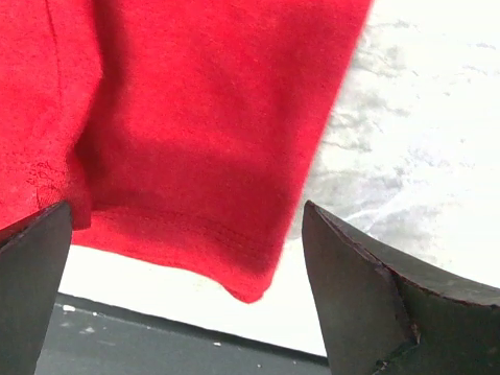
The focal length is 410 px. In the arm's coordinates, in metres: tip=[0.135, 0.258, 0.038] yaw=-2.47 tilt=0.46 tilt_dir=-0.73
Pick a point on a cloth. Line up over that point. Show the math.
Cloth: at (143, 67)
Where the gripper would land: (192, 185)
Error right in the image ≈ -0.018 m
Error up in the image ≈ 0.049 m
Image right, in the arm's axes = (cos(yaw), sin(yaw)) = (cos(-2.47), sin(-2.47)) = (-0.783, -0.622)
Image up, in the arm's axes = (-sin(yaw), cos(yaw)) = (0.622, -0.783)
Move = error right × image right + error up × image up = -0.018 × (-0.783, -0.622) + 0.049 × (0.622, -0.783) = (0.045, -0.027) m
Target = tip + move = (0.135, 0.258) + (0.045, -0.027) = (0.180, 0.231) m
Length of the move = √(0.045² + (-0.027)²) = 0.052 m
Lined up before moving (within 0.02 m)? 0.052 ≥ 0.02, so no
